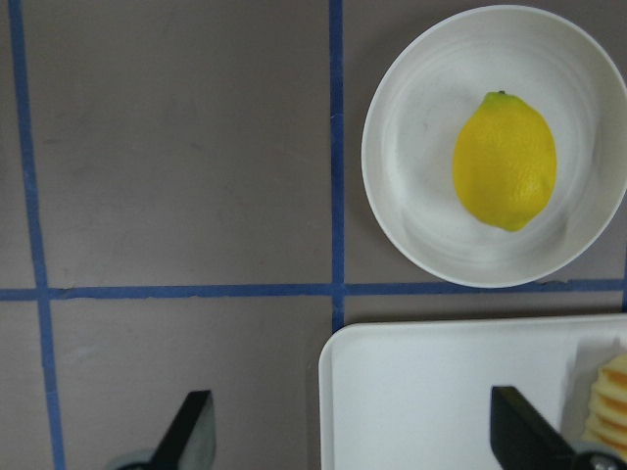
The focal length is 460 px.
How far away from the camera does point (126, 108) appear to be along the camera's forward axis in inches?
13.58

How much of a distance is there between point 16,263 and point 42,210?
5.0 cm

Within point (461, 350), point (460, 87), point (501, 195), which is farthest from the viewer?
point (461, 350)

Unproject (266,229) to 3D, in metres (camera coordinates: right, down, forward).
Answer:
(-0.038, -0.006, 0.362)

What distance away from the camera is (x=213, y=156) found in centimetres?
35.2

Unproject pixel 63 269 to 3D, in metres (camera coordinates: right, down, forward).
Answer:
(-0.202, 0.027, 0.364)

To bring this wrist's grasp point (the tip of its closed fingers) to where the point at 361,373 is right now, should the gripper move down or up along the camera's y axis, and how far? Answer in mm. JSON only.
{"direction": "down", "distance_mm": 56}

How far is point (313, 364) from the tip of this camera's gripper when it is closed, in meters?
0.226

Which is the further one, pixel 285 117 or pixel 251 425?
pixel 251 425

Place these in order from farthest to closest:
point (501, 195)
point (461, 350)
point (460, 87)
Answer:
point (461, 350) → point (460, 87) → point (501, 195)

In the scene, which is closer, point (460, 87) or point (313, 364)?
point (460, 87)

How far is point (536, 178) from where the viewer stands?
291 millimetres

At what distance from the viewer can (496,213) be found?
0.998 ft

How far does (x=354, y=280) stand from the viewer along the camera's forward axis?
1.213ft

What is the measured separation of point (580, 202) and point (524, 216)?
0.086 meters

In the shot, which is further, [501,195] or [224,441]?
[224,441]

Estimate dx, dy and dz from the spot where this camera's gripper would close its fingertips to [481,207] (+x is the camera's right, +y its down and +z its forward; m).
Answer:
(0.100, -0.078, 0.147)

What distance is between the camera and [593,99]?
34.0cm

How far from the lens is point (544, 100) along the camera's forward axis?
1.137 feet

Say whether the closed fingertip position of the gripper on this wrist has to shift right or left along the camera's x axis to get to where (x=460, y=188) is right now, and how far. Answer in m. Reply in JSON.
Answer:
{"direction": "right", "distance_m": 0.090}

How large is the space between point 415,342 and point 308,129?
0.193 meters

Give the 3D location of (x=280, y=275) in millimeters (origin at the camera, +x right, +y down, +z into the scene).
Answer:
(-28, 32, 368)

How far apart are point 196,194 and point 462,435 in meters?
0.301

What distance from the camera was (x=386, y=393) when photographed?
38.1 centimetres

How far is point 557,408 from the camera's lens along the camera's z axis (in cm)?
38.5

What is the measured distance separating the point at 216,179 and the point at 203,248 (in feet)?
0.183

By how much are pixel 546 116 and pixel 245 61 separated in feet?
0.765
